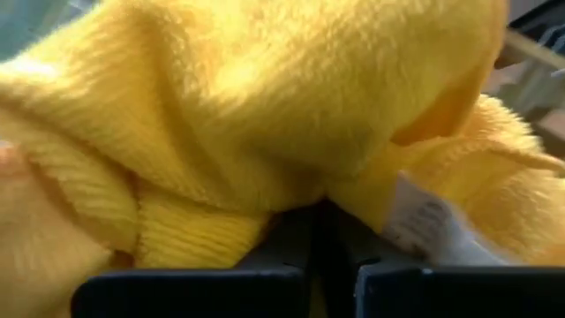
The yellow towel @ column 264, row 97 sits 69mm from the camera.
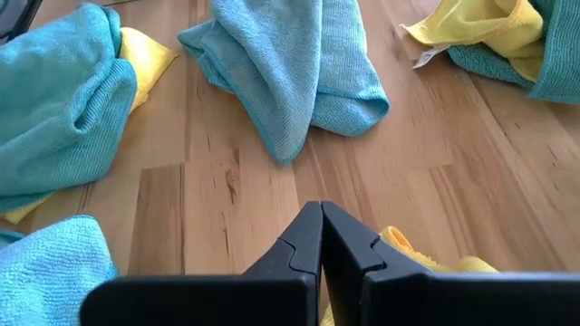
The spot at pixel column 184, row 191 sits 243mm from the camera.
